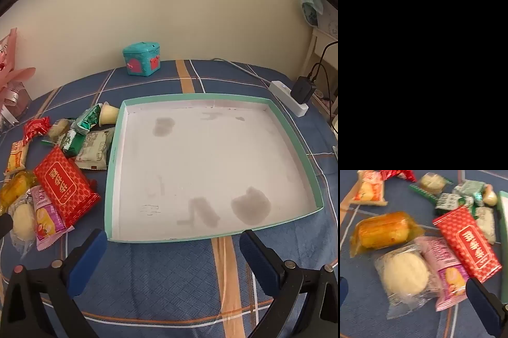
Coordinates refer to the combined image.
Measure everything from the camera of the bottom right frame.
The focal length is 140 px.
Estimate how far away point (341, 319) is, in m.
0.16
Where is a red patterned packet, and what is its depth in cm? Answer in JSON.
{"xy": [469, 241], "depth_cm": 17.8}
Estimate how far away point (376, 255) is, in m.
0.21
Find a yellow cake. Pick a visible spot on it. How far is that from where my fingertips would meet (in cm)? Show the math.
Where the fingertips would meet: pixel (405, 274), depth ≈ 13.1 cm
Yellow cake: pixel (384, 230), depth ≈ 18.4 cm
Ahead = object depth − fingertip depth = 18.4 − 13.1 = 5.3 cm
Right of the fingertips ≈ -2.9 cm
Down from the fingertips ≈ -4.6 cm
Straight-line distance = √(ahead² + right² + down²) = √(5.3² + (-2.9)² + (-4.6)²) = 7.6 cm
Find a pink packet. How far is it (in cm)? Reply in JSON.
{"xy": [448, 271], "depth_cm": 16.4}
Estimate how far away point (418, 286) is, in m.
0.16
